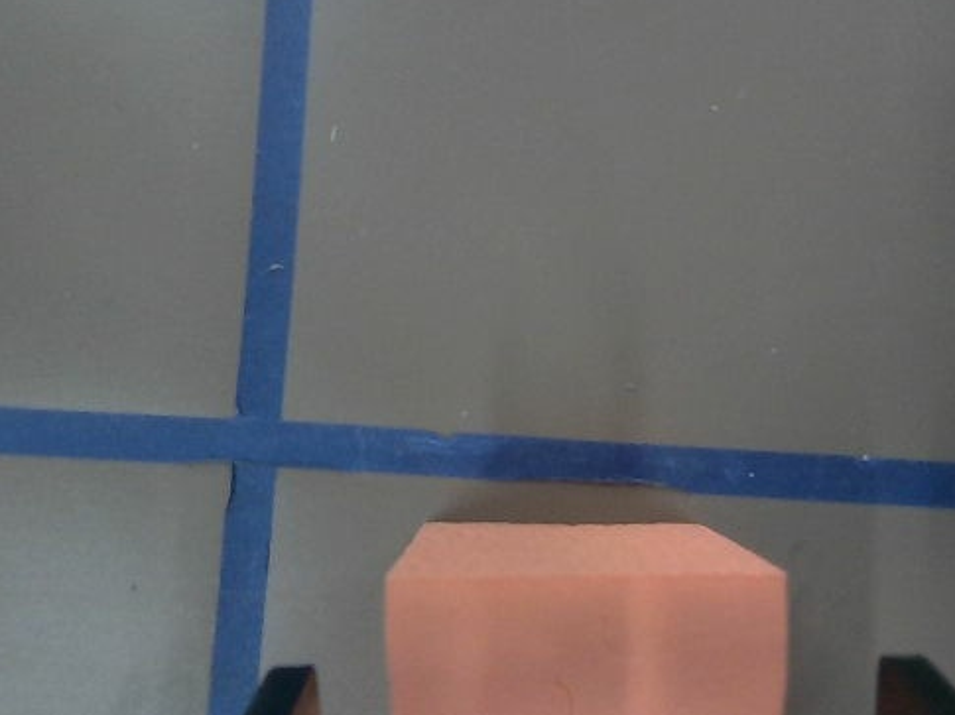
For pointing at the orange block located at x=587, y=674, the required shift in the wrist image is up.
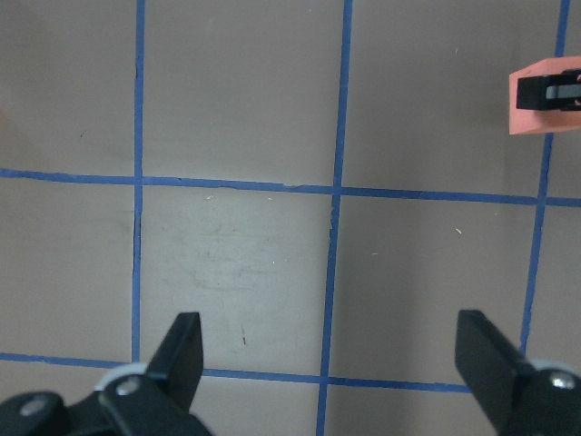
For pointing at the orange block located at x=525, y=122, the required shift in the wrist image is up.
